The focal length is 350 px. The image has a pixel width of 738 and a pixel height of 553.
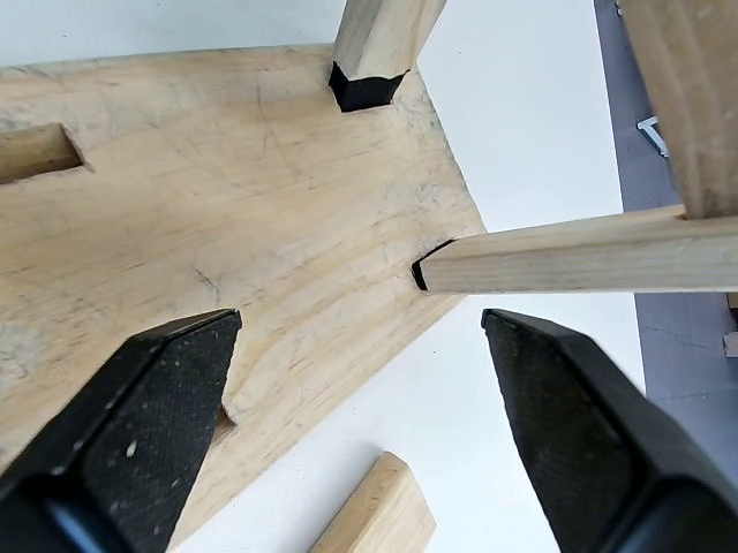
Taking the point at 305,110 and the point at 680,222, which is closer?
the point at 680,222

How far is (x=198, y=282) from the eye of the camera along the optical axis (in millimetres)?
118

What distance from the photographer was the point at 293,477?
0.142 meters

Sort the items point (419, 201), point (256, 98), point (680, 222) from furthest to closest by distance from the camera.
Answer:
point (419, 201) > point (256, 98) > point (680, 222)

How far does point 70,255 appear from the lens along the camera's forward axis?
0.333 ft

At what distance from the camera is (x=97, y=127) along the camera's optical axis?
107 millimetres

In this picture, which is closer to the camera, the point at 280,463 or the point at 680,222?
the point at 680,222

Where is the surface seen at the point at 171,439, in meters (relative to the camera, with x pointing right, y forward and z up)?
(-0.038, 0.069, -0.028)

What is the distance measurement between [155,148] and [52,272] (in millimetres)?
49

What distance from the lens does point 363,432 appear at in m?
0.165

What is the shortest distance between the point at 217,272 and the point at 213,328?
1.68 inches

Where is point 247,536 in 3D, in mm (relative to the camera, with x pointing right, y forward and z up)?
(-43, 128, -87)

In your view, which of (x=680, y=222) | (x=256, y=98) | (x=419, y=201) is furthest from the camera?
(x=419, y=201)

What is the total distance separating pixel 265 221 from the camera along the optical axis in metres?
0.133

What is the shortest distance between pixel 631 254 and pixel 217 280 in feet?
0.443

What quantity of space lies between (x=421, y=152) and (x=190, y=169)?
0.114 meters

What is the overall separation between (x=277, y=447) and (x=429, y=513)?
0.244ft

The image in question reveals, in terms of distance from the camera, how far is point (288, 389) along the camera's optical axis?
13.2cm

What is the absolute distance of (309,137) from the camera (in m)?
0.147

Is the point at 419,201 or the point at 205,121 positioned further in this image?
the point at 419,201

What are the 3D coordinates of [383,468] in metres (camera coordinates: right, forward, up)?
(0.008, 0.152, -0.074)

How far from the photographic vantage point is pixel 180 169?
0.119m

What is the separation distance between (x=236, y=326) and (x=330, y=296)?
51 millimetres
